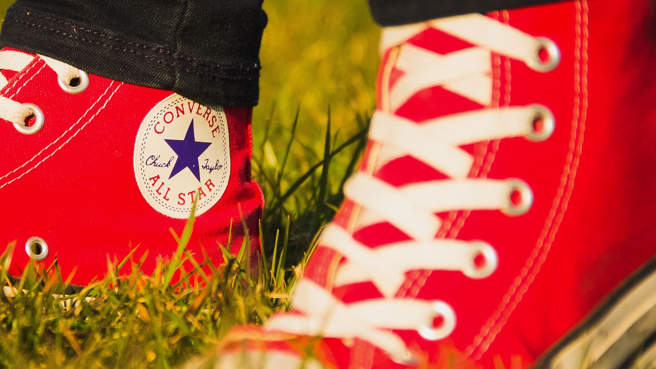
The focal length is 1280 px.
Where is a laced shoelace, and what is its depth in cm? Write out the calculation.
Position in the image: (424, 193)
Edge pixels: (352, 339), (504, 24)
Apparent size = sqrt((504 - 352)**2 + (339 - 24)**2) = 350 px
Actual size ~ 12.0 cm
Distance = focal length * actual size / apparent size = 1280 * 12.0 / 350 = 43.9 cm
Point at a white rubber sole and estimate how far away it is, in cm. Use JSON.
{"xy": [591, 344], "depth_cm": 43.6}
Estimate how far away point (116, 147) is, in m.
0.529
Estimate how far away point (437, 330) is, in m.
0.428
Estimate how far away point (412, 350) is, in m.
0.427
